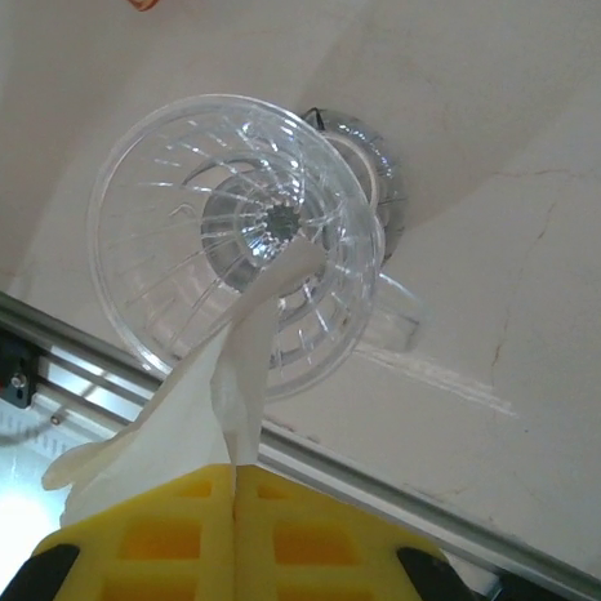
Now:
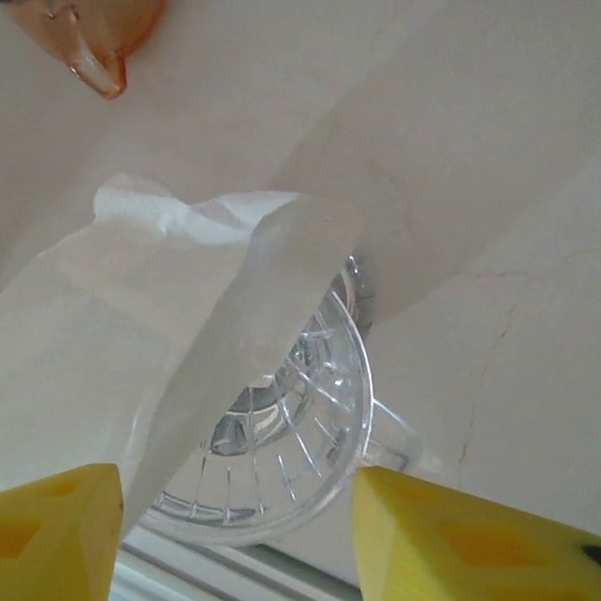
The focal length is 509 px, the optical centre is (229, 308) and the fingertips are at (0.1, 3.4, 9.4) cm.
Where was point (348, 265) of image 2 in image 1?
[379, 167]
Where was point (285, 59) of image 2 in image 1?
out of view
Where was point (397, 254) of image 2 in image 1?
[432, 155]
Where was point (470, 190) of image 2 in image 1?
[509, 85]
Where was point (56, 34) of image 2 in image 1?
out of view
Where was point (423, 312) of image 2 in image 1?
[458, 214]
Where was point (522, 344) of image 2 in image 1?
[561, 245]
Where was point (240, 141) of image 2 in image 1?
[274, 46]
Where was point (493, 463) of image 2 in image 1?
[526, 366]
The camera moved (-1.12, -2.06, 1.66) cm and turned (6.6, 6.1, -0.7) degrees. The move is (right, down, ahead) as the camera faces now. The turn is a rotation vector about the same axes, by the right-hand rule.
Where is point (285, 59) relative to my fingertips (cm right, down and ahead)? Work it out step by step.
In image 1: out of view, so can't triangulate
Estimated depth ≈ 28.7 cm
Right of the camera = (x - centre x) * depth / focal length = (285 - 229) * 28.7 / 509 = 3.2 cm
Down from the camera = (y - centre y) * depth / focal length = (59 - 308) * 28.7 / 509 = -14.0 cm
From the fingertips = (right, down, depth) - fingertips = (3.2, -14.0, 28.7) - (0.1, 3.4, 9.4) = (3.1, -17.4, 19.3) cm
Would the fingertips close on that exact spot? no
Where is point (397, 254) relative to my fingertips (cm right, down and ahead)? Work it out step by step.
In image 1: (432, 155)
Lens distortion: small
Corrected for the turn = (432, 155) rotated by (-6.6, -6.1, 0.7) degrees = (368, 223)
Shift in y = 223 - 254 = -31 px
Pixels from centre = 223 - 308 = -85 px
Depth = (focal length * move down - pixels from centre * move ahead) / shift = (509 * (-2.06) - (-85) * 1.66) / (-31) = (-1048.54 - (-141.1)) / (-31) = -907.44 / (-31) = 29.3 cm
Right of the camera = (x - centre x) * depth / focal length = (397 - 229) * 29.3 / 509 = 9.7 cm
Down from the camera = (y - centre y) * depth / focal length = (254 - 308) * 29.3 / 509 = -3.1 cm
From the fingertips = (right, down, depth) - fingertips = (9.7, -3.1, 29.3) - (0.1, 3.4, 9.4) = (9.6, -6.5, 19.9) cm
Would the fingertips close on that exact spot? no
